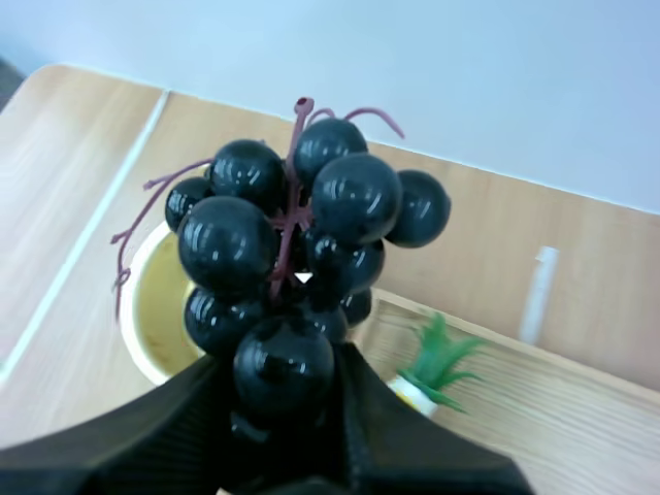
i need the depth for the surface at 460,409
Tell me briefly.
The surface at 460,409 is at a depth of 12.1 in.
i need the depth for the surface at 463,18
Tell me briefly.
The surface at 463,18 is at a depth of 9.8 in.
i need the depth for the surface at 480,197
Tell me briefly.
The surface at 480,197 is at a depth of 14.4 in.
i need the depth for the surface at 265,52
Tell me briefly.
The surface at 265,52 is at a depth of 14.8 in.
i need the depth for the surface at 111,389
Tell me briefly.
The surface at 111,389 is at a depth of 14.5 in.
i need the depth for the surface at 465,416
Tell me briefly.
The surface at 465,416 is at a depth of 12.0 in.
